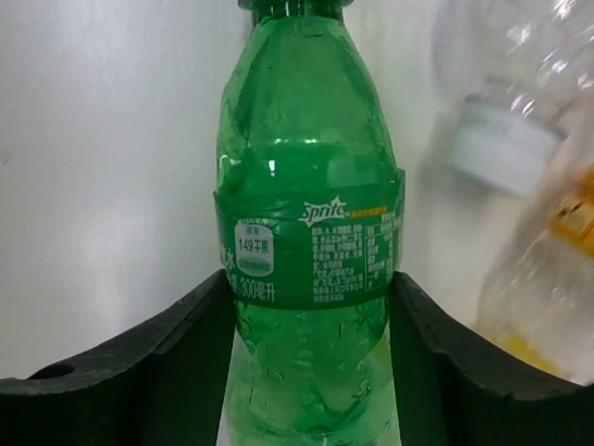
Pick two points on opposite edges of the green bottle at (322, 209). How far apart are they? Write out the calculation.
Actual size ≈ 5.0 cm
Edge pixels: (215, 208), (402, 211)
Size in pixels = √((402 - 215)² + (211 - 208)²) = 187 px
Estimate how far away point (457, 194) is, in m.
0.183
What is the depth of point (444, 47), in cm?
17.2
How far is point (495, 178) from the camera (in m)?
0.154
